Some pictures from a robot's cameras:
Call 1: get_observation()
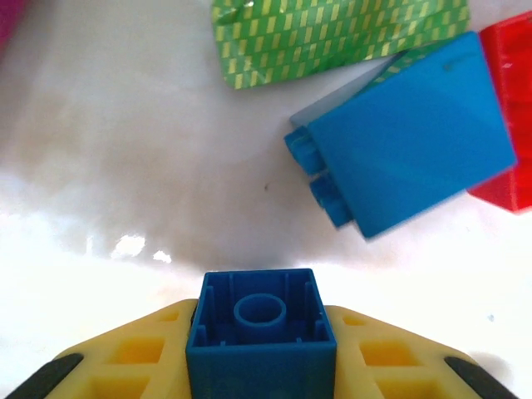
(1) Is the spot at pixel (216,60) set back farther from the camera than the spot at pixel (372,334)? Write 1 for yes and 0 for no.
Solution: 1
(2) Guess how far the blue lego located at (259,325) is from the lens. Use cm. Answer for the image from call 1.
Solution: around 7.8 centimetres
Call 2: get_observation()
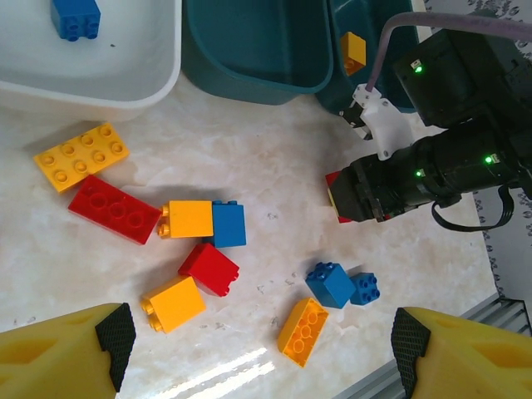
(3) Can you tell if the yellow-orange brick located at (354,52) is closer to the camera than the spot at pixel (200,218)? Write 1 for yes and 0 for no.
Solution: 0
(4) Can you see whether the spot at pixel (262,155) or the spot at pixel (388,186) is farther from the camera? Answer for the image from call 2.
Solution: the spot at pixel (262,155)
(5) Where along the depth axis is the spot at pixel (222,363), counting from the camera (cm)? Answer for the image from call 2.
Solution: around 30.9 centimetres
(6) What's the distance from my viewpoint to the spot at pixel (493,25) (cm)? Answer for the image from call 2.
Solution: around 18.7 centimetres
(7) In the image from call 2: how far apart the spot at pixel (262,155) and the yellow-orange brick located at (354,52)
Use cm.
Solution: around 19.6 centimetres
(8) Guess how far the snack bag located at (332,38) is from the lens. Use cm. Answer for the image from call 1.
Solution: around 8.5 centimetres
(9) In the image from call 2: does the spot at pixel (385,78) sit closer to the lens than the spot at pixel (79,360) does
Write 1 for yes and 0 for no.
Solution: 0
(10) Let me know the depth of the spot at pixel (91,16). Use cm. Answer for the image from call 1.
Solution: around 8.8 centimetres
